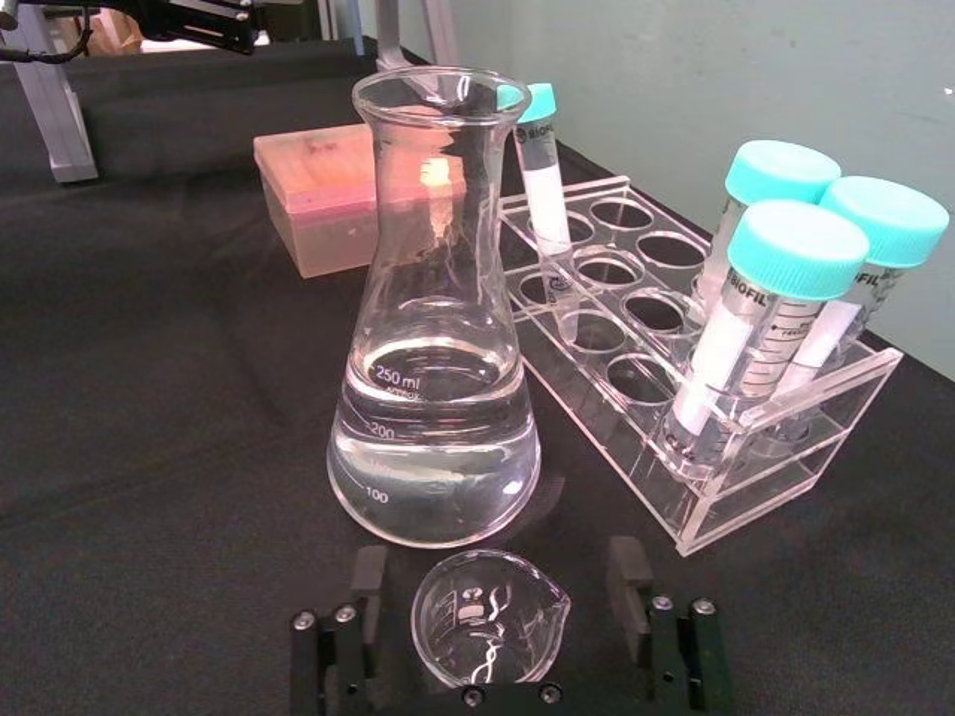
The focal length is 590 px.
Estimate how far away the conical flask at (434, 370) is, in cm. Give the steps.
True size ≈ 15.7 cm
Edges: (434, 66), (434, 549)
Size in pixels = 549 - 66 = 483 px
Depth = focal length × true size / size in pixels = 590 × 15.7 / 483 = 19.2 cm
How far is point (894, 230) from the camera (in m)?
0.166
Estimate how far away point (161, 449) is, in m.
0.246
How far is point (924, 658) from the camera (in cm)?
20.0
